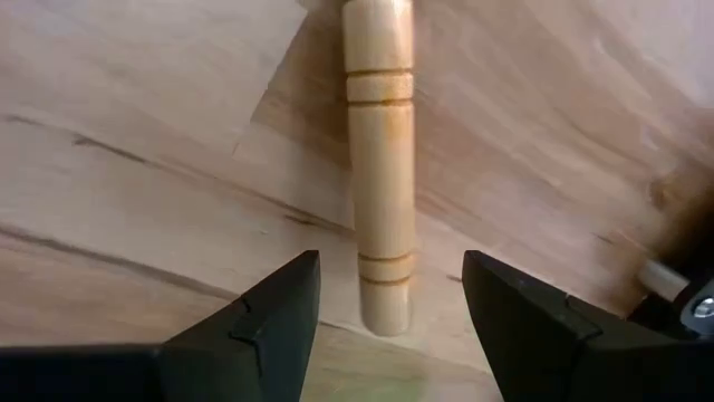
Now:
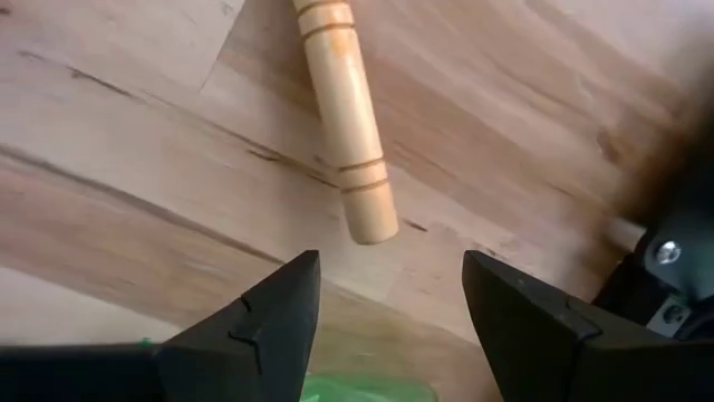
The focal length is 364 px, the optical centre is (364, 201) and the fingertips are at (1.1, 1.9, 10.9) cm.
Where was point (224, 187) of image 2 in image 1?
[255, 253]
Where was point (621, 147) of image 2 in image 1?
[671, 194]
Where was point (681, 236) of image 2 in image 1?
out of view
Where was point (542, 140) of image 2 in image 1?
[597, 193]
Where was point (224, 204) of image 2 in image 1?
[255, 271]
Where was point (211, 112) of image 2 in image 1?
[243, 175]
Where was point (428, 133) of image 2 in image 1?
[480, 189]
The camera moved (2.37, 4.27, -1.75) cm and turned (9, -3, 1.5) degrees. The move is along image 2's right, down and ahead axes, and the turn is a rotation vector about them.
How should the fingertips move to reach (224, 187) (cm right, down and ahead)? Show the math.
Match in image 1: (255, 253)
Lens distortion: small
Corrected for the turn = (255, 253) rotated by (-9, 3, -1.5) degrees = (274, 315)
Shift in y = 315 − 187 = 128 px
Pixels from centre = 315 − 201 = 114 px
Depth = (focal length × move down − pixels from centre × move ahead) ÷ shift = (364 × 4.27 − 114 × (-1.75)) ÷ 128 = (1554.28 − (-199.5)) ÷ 128 = 1753.78 ÷ 128 = 13.7 cm
Right of the camera = (x − centre x) × depth ÷ focal length = (224 − 364) × 13.7 ÷ 364 = -5.3 cm
Down from the camera = (y − centre y) × depth ÷ focal length = (187 − 201) × 13.7 ÷ 364 = -0.5 cm
Offset = (right, down, depth) − fingertips = (-5.3, -0.5, 13.7) − (1.1, 1.9, 10.9) = (-6.4, -2.4, 2.8) cm
Between the fingers? no
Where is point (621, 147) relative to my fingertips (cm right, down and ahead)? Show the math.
Match in image 1: (671, 194)
Lens distortion: small
Corrected for the turn = (671, 194) rotated by (-9, 3, -1.5) degrees = (708, 244)
Shift in y = 244 − 147 = 97 px
Pixels from centre = 244 − 201 = 43 px
Depth = (focal length × move down − pixels from centre × move ahead) ÷ shift = (364 × 4.27 − 43 × (-1.75)) ÷ 97 = (1554.28 − (-75.25)) ÷ 97 = 1629.53 ÷ 97 = 16.8 cm
Right of the camera ≈ 12.1 cm
Down from the camera ≈ -2.5 cm
Offset = (right, down, depth) − fingertips = (12.1, -2.5, 16.8) − (1.1, 1.9, 10.9) = (11.0, -4.4, 5.9) cm
Between the fingers? no
